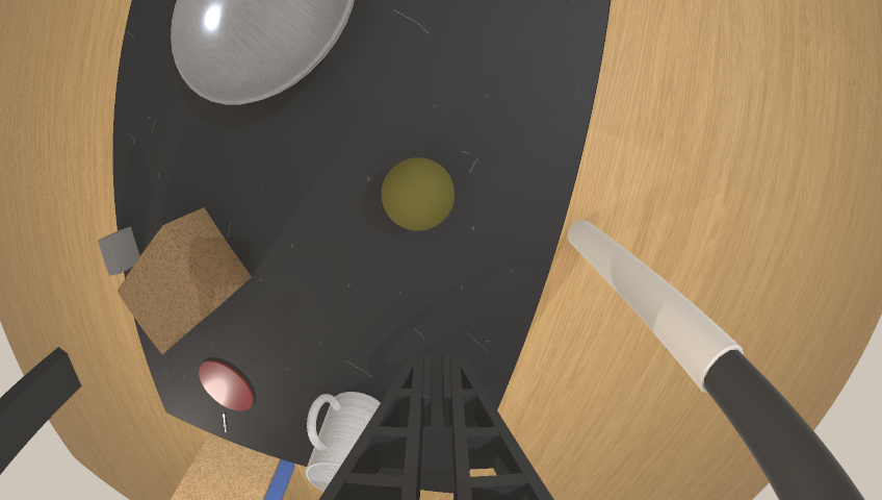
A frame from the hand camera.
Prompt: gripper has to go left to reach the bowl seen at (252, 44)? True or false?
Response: true

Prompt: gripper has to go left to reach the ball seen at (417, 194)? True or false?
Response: true

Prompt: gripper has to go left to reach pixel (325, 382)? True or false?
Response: true

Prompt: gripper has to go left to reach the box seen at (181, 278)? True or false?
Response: true

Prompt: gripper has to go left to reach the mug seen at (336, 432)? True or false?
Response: true

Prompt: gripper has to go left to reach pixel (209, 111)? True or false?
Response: true

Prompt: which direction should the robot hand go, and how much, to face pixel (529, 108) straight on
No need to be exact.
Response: right: 3 inches; up: 4 inches

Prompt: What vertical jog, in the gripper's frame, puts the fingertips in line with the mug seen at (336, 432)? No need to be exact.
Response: down: 9 inches

